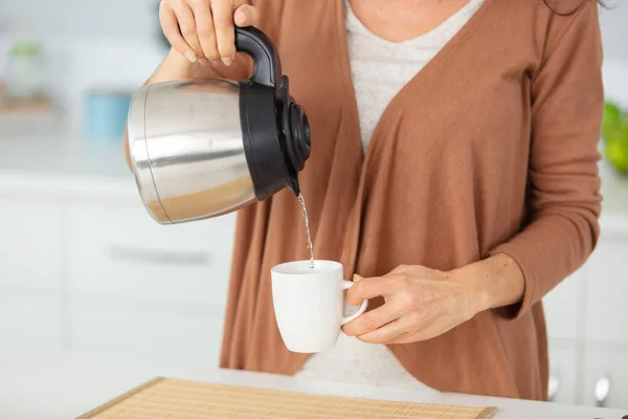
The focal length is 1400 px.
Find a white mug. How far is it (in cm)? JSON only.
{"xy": [310, 304], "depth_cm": 152.7}
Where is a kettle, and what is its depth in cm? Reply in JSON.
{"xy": [218, 138], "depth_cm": 151.6}
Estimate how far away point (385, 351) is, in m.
1.795
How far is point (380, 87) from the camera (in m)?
1.813
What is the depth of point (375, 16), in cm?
184.3
